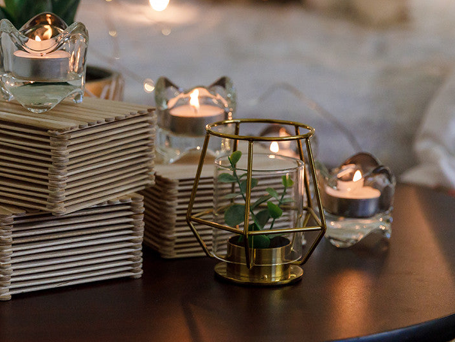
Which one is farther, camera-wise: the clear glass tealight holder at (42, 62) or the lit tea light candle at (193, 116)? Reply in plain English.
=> Looks like the lit tea light candle.
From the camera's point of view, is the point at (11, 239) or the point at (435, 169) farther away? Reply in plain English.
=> The point at (435, 169) is further.
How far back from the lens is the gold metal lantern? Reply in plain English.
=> It's about 76.6 cm away.
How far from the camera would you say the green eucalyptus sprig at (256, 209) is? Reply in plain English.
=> It's 80.2 cm away.
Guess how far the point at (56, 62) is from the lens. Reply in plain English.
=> 76.5 cm.
